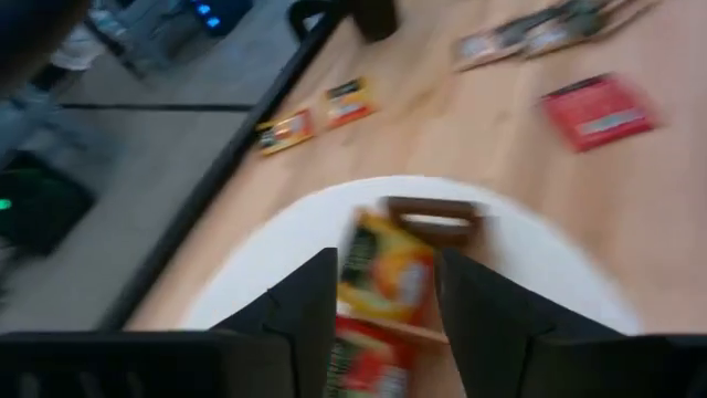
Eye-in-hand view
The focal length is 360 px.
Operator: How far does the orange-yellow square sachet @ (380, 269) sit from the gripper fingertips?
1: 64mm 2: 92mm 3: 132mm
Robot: 3
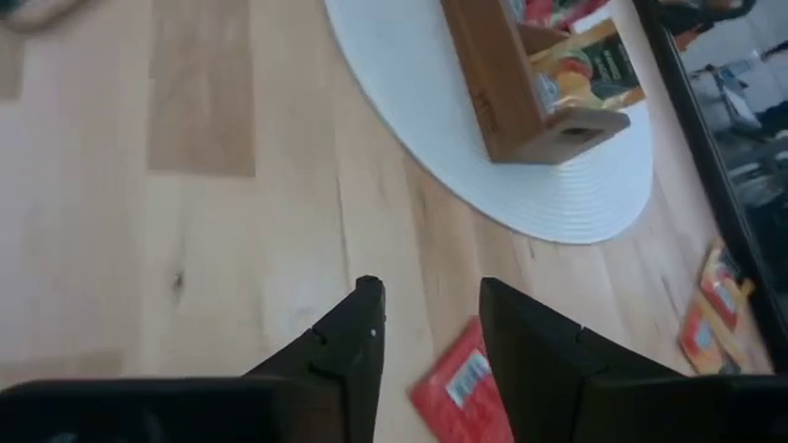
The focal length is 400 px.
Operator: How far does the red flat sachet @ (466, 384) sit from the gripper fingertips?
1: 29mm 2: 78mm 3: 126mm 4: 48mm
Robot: 3
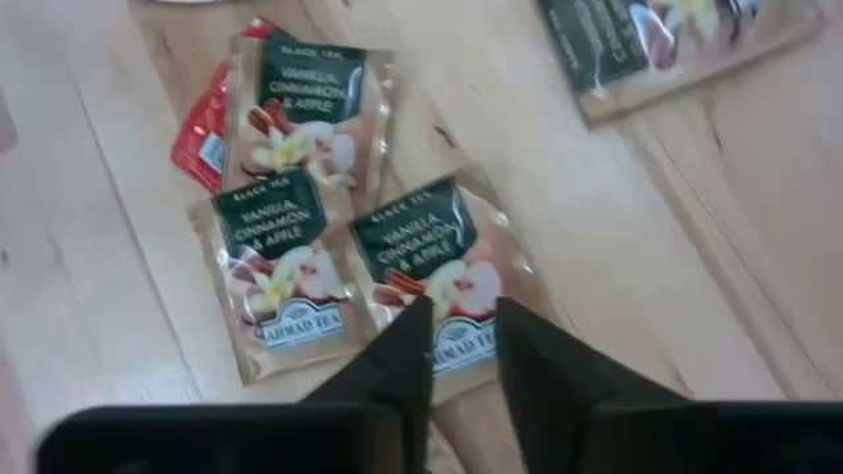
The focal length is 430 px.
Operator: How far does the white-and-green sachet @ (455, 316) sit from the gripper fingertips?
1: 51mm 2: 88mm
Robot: 1
